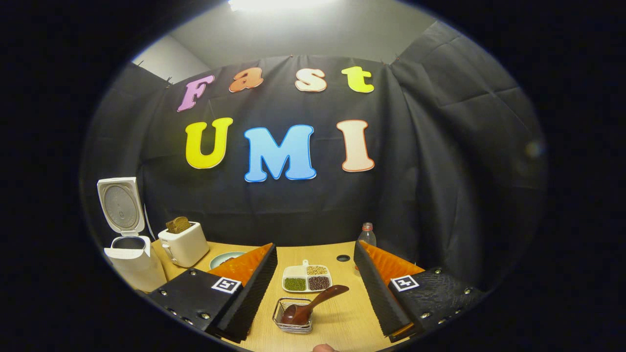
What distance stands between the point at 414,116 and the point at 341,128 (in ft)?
1.417

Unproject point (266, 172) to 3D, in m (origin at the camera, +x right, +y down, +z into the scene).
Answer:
(-0.227, -0.035, 0.729)

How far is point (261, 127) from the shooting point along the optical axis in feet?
2.401

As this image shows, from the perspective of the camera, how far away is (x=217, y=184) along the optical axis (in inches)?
27.67

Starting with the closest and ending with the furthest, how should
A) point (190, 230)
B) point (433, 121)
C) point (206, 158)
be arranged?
1. point (190, 230)
2. point (433, 121)
3. point (206, 158)

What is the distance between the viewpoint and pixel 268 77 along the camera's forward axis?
742mm

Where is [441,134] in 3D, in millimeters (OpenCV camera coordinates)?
(595, -233, 527)

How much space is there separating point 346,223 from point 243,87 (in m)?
1.059

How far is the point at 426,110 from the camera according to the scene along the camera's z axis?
59.9 cm

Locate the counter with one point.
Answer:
(342, 313)

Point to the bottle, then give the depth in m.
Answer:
(366,233), 0.405 m

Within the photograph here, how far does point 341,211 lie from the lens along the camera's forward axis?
74.7 centimetres

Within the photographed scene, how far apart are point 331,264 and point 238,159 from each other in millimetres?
681

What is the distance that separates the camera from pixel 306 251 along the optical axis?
62.6cm

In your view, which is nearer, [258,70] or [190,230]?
[190,230]

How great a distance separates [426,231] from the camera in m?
0.549

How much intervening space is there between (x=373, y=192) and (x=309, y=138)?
446 mm

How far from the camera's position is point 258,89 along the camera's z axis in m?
0.736

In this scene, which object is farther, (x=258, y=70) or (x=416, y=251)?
(x=258, y=70)
